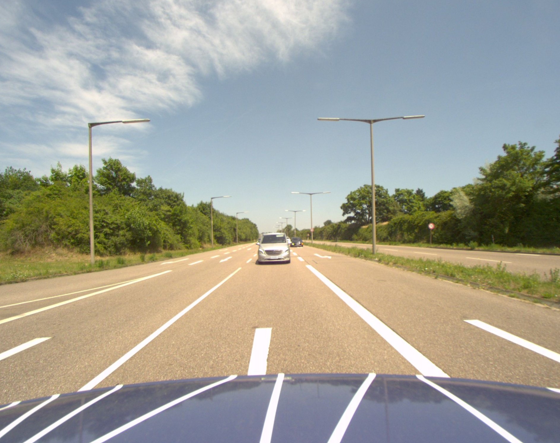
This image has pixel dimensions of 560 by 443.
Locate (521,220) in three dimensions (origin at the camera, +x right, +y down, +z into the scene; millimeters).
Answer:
(19955, -37, 22238)

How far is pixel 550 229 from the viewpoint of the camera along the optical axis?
64.7ft

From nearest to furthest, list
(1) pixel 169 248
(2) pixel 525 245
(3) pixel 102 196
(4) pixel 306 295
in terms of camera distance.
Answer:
(4) pixel 306 295 < (2) pixel 525 245 < (3) pixel 102 196 < (1) pixel 169 248

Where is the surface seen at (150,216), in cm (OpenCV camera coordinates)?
(-1284, -46, 2696)

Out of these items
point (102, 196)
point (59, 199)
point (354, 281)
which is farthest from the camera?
point (102, 196)

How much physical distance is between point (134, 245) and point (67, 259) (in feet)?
20.8

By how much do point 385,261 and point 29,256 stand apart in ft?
79.4

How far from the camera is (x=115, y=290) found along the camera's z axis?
31.3 feet

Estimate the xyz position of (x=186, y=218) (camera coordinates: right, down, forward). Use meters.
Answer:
(-12.77, -0.31, 37.00)

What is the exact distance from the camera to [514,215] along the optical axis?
2270cm

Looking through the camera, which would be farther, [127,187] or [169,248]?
[169,248]

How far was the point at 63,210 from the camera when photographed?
21277mm

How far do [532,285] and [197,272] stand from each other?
12.7 meters

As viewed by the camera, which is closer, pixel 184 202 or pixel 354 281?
pixel 354 281

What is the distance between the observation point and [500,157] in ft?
75.8

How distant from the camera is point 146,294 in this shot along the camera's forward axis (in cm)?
855

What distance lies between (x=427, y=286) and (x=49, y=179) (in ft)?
110

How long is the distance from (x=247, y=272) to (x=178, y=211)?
26234mm

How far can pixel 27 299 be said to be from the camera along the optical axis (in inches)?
329

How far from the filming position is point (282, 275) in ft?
38.4

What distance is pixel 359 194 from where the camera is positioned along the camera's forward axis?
66.2 m

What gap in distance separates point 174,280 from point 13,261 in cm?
1563

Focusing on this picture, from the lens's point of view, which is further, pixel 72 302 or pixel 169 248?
pixel 169 248
